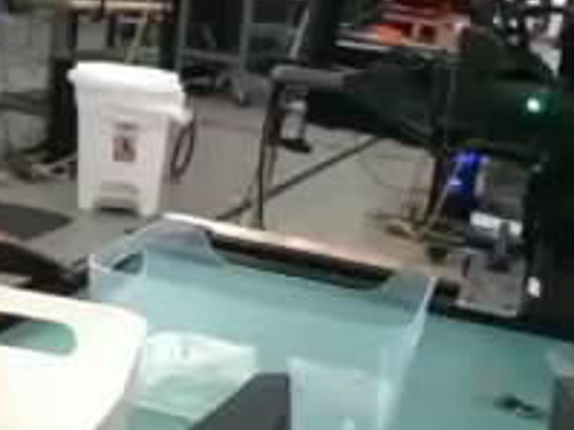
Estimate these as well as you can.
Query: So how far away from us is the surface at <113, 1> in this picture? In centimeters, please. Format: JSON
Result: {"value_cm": 490.0}
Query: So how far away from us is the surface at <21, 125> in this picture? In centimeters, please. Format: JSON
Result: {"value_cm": 489.5}
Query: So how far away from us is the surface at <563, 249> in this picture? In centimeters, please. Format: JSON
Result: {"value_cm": 72.7}
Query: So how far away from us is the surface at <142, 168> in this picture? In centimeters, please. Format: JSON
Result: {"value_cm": 399.3}
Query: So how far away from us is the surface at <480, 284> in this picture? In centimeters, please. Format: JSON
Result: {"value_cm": 80.2}
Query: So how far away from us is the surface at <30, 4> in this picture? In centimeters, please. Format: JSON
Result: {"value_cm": 459.6}
